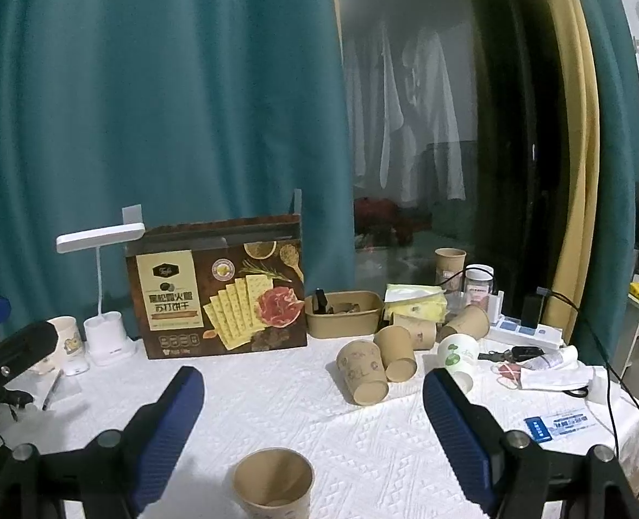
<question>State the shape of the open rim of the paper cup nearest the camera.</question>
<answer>The rim is round.</answer>
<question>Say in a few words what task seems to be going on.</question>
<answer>Picking up or sorting paper cups.</answer>
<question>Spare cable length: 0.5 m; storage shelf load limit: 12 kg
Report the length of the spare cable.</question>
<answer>The spare cable is 0.5 m long.</answer>
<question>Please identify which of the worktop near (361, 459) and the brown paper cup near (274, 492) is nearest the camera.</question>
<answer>The brown paper cup</answer>
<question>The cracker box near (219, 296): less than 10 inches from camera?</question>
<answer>No</answer>
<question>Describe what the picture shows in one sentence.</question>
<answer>Two dark robot grippers reach over a table with a white cloth that holds paper cups, a brown food box, a white lamp and various small items in front of teal curtains and a window.</answer>
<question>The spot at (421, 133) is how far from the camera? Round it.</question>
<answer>Approx. 54 inches</answer>
